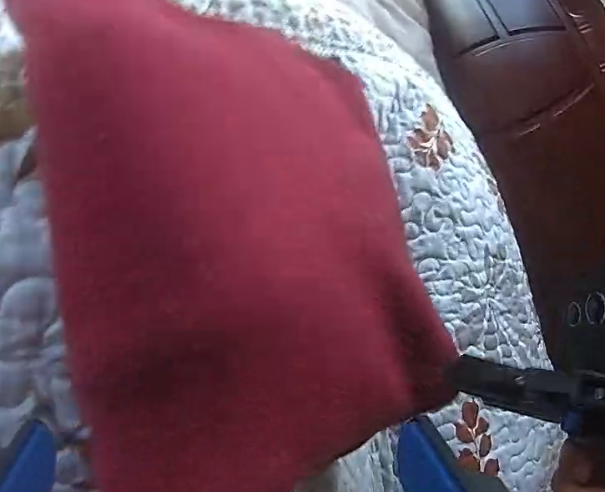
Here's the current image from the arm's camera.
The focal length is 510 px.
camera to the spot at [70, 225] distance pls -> 14.9cm.
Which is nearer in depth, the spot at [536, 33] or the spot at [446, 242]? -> The spot at [446, 242] is nearer the lens.
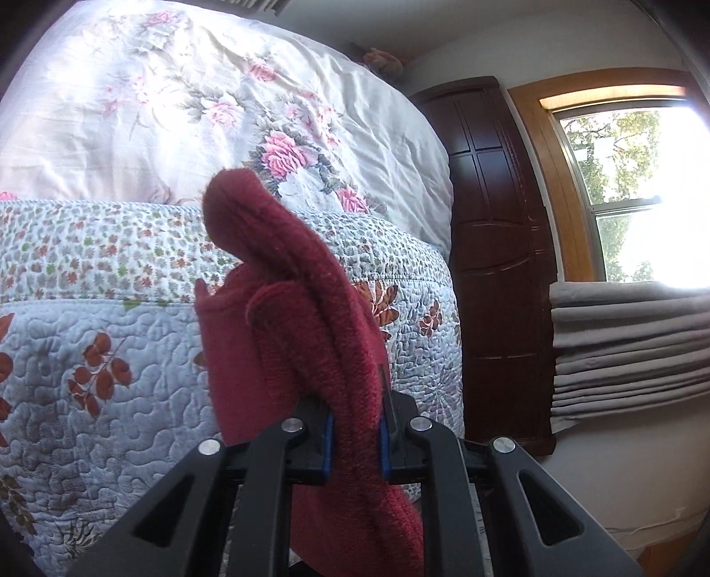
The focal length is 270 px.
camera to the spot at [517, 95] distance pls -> 84.7cm.
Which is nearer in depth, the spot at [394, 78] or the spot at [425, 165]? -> The spot at [425, 165] is nearer the lens.
